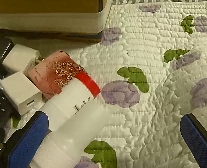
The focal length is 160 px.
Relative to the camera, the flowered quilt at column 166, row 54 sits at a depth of 23.8 cm.
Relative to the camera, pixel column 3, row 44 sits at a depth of 22.2 cm.
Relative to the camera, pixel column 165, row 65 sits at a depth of 22.5 cm.
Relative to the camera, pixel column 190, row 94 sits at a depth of 15.0 cm.
